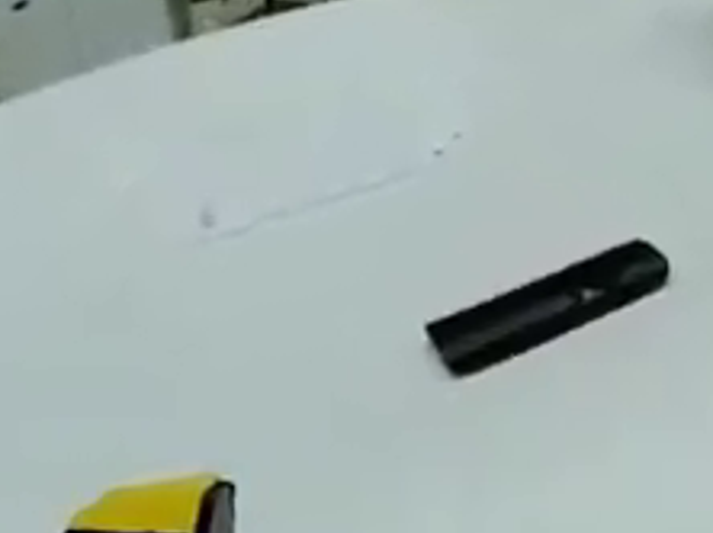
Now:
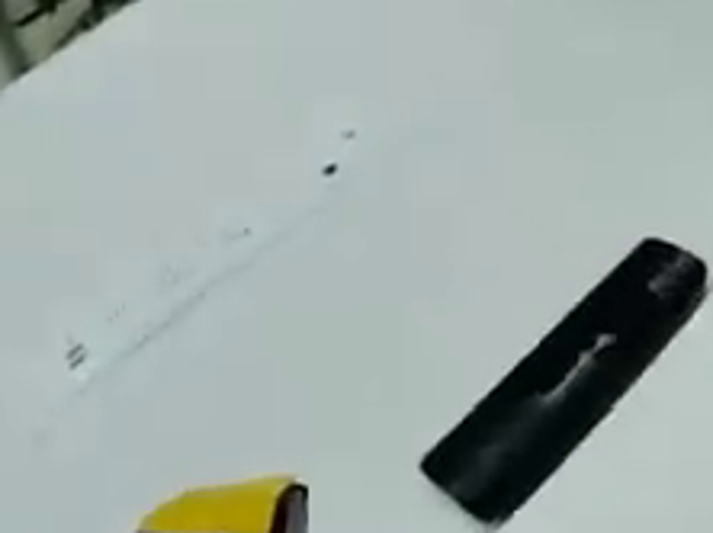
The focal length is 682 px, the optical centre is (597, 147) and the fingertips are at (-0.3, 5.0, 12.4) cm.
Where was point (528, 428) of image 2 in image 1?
[511, 328]
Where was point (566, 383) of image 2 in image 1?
[548, 309]
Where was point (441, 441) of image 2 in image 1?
[446, 318]
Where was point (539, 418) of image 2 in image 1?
[521, 324]
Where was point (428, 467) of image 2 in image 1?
[431, 329]
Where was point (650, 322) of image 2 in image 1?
[618, 291]
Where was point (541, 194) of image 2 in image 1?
[578, 200]
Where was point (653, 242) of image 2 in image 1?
[640, 243]
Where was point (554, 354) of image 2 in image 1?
[543, 289]
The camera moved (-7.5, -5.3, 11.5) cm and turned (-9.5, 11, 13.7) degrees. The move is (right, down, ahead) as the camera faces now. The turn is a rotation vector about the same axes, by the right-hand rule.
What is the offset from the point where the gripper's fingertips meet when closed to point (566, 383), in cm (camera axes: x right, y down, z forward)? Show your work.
Same point in image 1: (548, 309)
Lens distortion: small
Corrected for the turn = (548, 309) rotated by (9.5, -11, -13.7) degrees = (444, 219)
Parallax in y = 219 - 383 = -164 px
Pixels from centre = 219 - 147 = 72 px
Depth = (focal length · move down - pixels from centre · move ahead) / parallax = (682 · (-5.3) - 72 · 11.5) / (-164) = (-3614.6 - 828) / (-164) = -4442.6 / (-164) = 27.1 cm
Right of the camera ≈ -1.3 cm
Down from the camera ≈ 9.8 cm
From the fingertips = (right, down, depth) - fingertips = (-1.3, 9.8, 27.1) - (-0.3, 5.0, 12.4) = (-1.0, 4.8, 14.7) cm
Between the fingers? no
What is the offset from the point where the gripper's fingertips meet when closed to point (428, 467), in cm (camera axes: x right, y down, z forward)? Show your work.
Same point in image 1: (431, 329)
Lens distortion: too large to triangulate
Depth by eye ≈ 23.7 cm
Right of the camera ≈ -6.5 cm
Down from the camera ≈ 12.4 cm
From the fingertips = (right, down, depth) - fingertips = (-6.5, 12.4, 23.7) - (-0.3, 5.0, 12.4) = (-6.2, 7.4, 11.3) cm
Between the fingers? no
